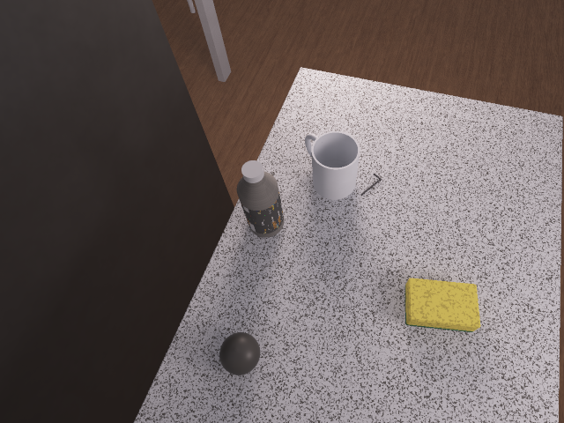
Distance from the sponge at pixel x=441, y=305 to the mug at pixel x=335, y=156? Answer: approx. 30.9 centimetres
does the camera sit more than 50 centimetres from the mug at pixel x=335, y=156
Yes or no? Answer: yes
Depth order question: does the spot at pixel x=341, y=186 come after the bottle at pixel x=260, y=200 going away from the camera? Yes or no? Answer: yes
The sponge at pixel x=441, y=305: less than 100 centimetres from camera? Yes or no? Answer: yes
Is distance camera to the ball at pixel x=240, y=353 smaller than 30 centimetres? Yes or no? Answer: no
camera to the spot at pixel x=182, y=50 distance pls Answer: approx. 231.3 centimetres
